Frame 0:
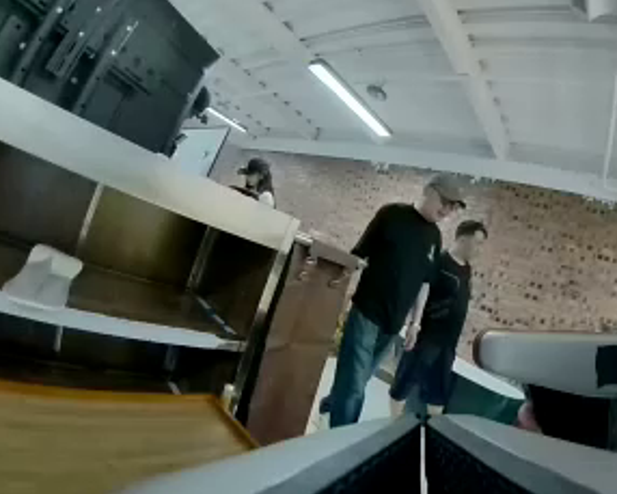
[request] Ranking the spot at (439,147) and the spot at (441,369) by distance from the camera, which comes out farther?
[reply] The spot at (439,147)
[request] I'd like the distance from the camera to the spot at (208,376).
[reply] About 0.89 m
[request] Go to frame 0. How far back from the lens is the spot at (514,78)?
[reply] About 2.05 m
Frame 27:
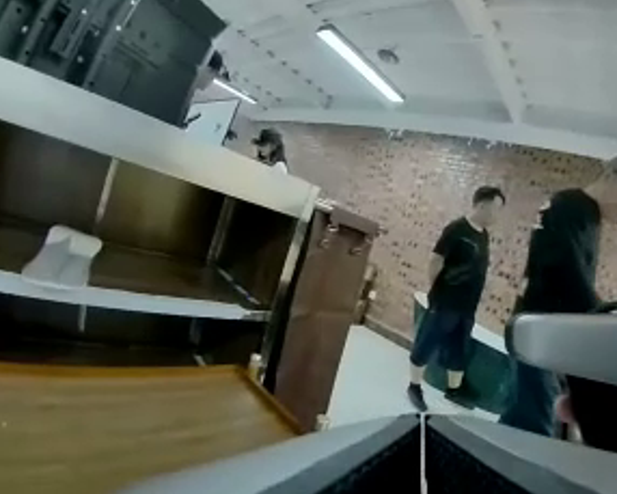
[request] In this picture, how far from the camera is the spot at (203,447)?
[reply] About 0.46 m
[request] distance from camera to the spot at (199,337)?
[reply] About 1.13 m
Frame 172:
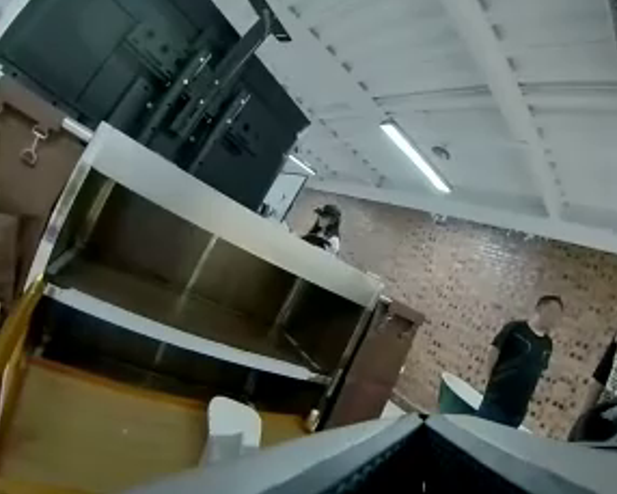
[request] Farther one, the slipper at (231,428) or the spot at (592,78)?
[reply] The spot at (592,78)
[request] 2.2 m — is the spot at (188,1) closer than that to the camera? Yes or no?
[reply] Yes
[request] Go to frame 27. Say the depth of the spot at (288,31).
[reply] About 3.67 m
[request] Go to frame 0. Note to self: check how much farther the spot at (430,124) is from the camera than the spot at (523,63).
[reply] About 1.62 m
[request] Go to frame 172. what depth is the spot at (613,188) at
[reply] About 2.12 m
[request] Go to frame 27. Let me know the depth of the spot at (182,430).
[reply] About 0.48 m
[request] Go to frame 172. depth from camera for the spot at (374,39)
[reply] About 2.61 m
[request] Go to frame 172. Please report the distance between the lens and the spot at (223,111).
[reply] About 1.21 m
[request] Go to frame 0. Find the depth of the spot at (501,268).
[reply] About 2.84 m
